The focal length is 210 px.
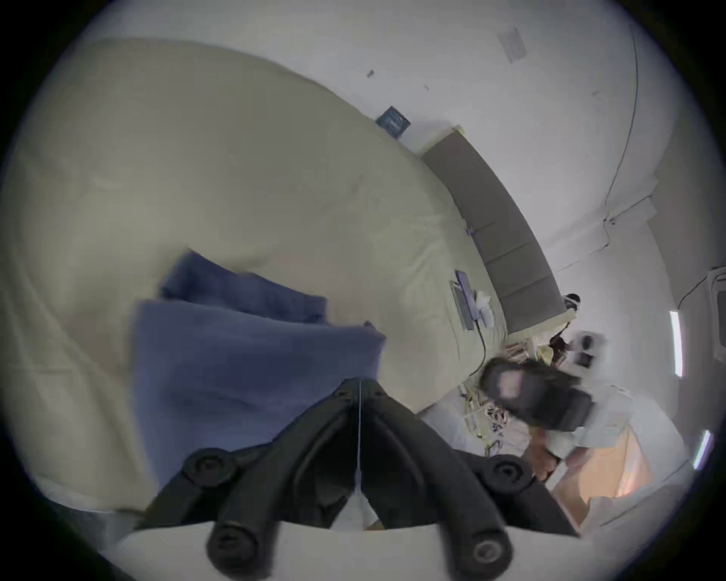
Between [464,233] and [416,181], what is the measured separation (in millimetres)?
312

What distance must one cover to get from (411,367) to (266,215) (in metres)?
0.299

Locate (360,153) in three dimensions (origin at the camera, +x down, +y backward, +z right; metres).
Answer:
(-0.370, -0.499, -0.007)

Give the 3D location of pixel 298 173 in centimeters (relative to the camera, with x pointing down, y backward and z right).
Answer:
(-18.2, -29.0, -9.9)

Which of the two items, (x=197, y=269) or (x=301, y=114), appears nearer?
(x=197, y=269)

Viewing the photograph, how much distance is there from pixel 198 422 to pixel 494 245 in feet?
3.487

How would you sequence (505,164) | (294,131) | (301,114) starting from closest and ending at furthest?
(294,131) < (301,114) < (505,164)

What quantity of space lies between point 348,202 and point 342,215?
0.045 m

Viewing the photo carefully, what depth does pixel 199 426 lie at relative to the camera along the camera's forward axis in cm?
10.3

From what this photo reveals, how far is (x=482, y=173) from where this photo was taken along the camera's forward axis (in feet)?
2.873

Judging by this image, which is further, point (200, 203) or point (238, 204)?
point (238, 204)

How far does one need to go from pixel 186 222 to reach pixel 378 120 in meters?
1.189

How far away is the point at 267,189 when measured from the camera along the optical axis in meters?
0.236

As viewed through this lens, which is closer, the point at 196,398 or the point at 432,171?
the point at 196,398

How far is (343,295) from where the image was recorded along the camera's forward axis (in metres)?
0.266

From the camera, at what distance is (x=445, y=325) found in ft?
1.484

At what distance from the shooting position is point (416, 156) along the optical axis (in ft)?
3.299

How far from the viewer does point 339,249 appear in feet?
0.960

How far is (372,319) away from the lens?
292 millimetres

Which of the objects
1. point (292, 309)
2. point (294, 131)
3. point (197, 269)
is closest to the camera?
point (197, 269)

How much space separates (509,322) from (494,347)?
0.638 ft

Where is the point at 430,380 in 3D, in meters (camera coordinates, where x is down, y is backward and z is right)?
(0.158, -0.347, 0.119)

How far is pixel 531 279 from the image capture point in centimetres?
72.4
